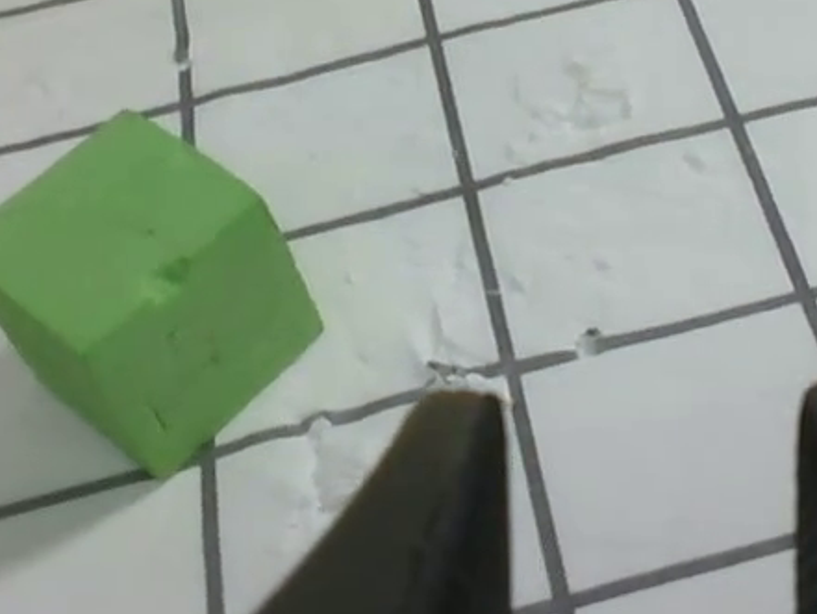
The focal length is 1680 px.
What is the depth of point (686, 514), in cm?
23.9
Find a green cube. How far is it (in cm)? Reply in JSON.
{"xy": [134, 275], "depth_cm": 23.9}
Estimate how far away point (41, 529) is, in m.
0.25
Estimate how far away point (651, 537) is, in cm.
23.7
